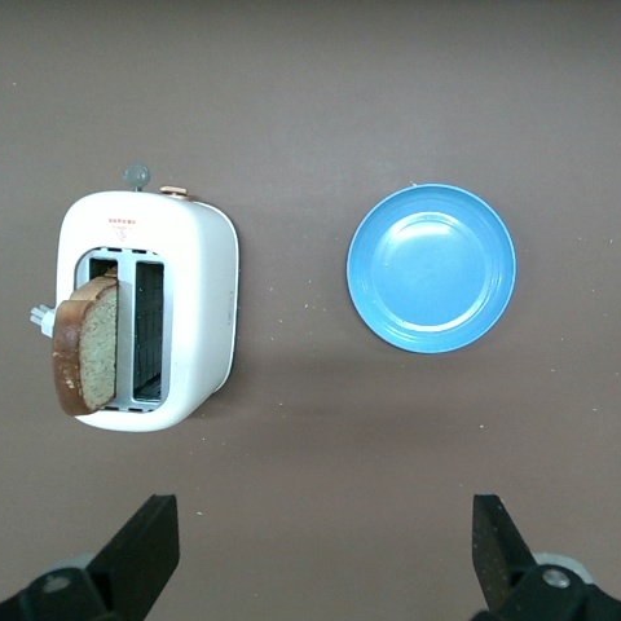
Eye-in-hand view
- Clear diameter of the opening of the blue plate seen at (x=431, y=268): 18.5 centimeters
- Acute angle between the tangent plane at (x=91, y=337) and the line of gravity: 5°
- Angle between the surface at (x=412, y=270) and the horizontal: 1°
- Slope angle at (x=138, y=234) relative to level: 4°
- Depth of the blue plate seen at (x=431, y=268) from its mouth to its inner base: 1.8 centimeters
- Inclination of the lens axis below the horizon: 82°
